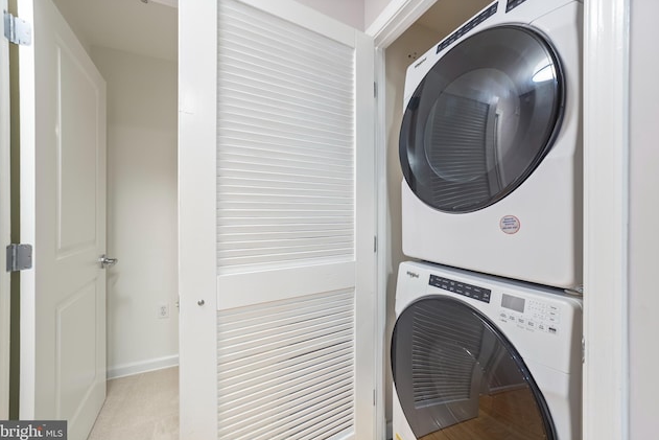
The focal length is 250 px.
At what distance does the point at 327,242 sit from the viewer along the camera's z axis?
3.87ft

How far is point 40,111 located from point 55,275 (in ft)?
2.11

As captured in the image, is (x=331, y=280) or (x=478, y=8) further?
(x=478, y=8)

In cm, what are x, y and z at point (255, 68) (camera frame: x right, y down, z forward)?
(-29, -60, 101)

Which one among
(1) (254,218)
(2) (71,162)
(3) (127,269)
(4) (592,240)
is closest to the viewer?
(4) (592,240)

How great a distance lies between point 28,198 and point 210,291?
72 cm

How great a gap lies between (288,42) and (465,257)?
108 cm

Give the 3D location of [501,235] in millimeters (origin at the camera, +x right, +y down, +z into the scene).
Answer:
(472, 43, 696)

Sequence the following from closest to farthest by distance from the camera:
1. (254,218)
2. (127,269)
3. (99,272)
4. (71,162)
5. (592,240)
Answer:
(592,240) → (254,218) → (71,162) → (99,272) → (127,269)

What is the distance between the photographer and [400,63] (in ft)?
4.76

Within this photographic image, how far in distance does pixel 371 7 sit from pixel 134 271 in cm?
237

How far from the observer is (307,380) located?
112 cm

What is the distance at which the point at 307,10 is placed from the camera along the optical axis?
109cm

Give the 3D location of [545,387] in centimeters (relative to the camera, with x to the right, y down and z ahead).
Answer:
(50, 39, 59)

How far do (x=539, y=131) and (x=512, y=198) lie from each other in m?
0.17

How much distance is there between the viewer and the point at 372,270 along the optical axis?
1292 millimetres

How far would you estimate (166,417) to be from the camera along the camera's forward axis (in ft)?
5.06

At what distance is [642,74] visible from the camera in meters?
0.46

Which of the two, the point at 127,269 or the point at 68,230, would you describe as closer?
the point at 68,230

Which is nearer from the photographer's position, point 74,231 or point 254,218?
point 254,218

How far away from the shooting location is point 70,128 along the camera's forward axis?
118cm

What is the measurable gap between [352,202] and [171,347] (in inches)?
78.1

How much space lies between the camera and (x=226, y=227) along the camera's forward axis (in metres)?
0.95
